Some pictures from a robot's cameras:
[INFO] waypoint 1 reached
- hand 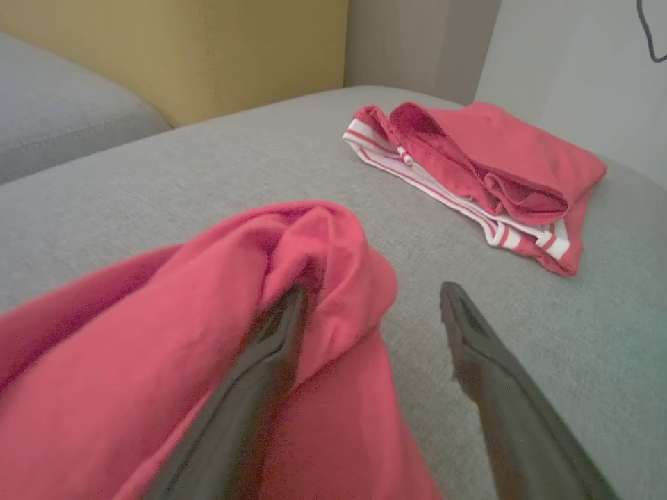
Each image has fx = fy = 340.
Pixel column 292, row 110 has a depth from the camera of 40.1 cm.
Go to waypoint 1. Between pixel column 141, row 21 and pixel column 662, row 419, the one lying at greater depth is pixel column 141, row 21.
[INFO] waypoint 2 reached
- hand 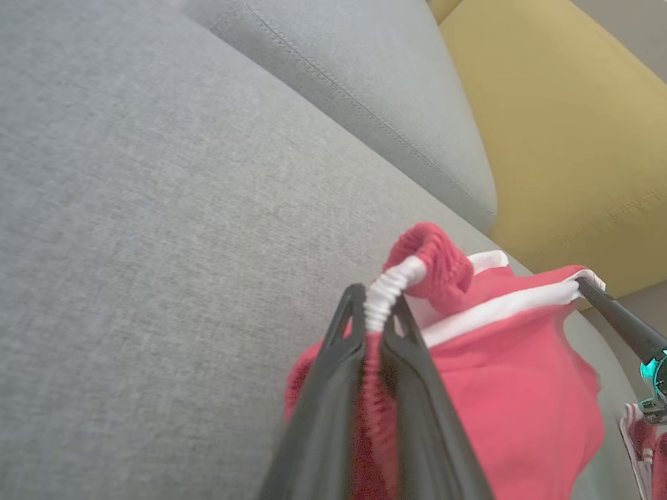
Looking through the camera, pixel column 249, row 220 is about 16.3 cm away.
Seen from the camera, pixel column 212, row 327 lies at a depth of 12.7 cm.
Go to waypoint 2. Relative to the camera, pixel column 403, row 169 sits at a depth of 48.9 cm.
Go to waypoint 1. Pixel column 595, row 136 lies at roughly 64.4 cm from the camera.
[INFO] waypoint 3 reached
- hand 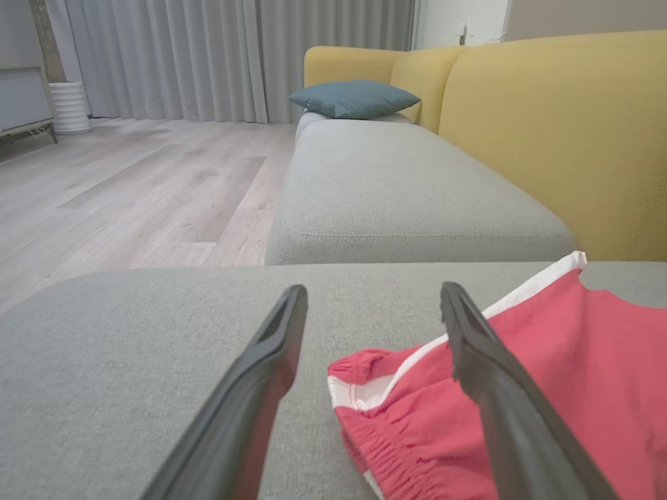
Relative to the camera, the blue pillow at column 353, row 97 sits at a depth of 154.2 cm.
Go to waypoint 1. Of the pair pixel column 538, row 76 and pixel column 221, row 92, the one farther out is pixel column 538, row 76.
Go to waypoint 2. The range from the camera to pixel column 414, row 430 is 5.9 cm.
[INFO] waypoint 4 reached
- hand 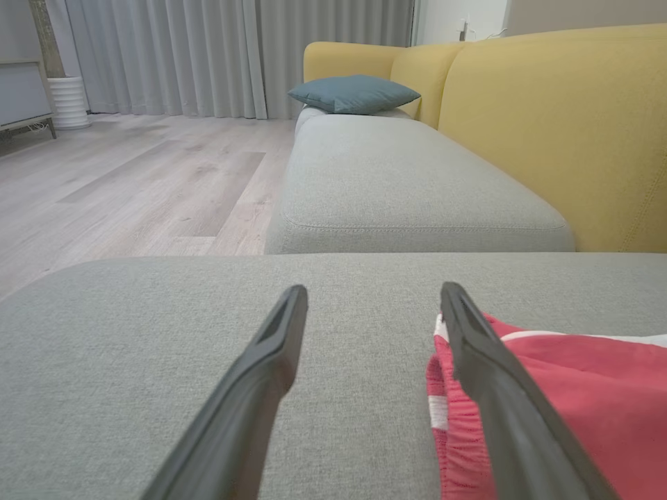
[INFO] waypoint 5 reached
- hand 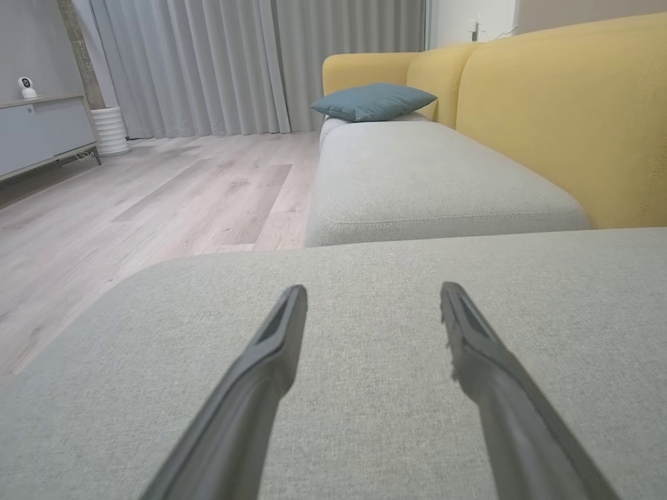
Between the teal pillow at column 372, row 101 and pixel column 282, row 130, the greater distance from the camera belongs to pixel column 282, row 130.
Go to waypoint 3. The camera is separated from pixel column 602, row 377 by 18.7 cm.
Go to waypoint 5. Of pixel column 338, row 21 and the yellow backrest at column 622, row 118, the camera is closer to the yellow backrest at column 622, row 118.
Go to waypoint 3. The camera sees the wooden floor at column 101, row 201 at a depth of 156.7 cm.
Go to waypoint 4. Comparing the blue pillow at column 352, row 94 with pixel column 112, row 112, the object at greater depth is pixel column 112, row 112.
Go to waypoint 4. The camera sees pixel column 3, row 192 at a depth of 159.0 cm.
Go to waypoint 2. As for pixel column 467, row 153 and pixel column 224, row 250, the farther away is pixel column 467, row 153.
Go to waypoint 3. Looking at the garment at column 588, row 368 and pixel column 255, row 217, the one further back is pixel column 255, row 217.
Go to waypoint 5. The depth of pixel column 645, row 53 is 52.6 cm.
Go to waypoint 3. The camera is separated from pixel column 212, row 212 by 146.6 cm.
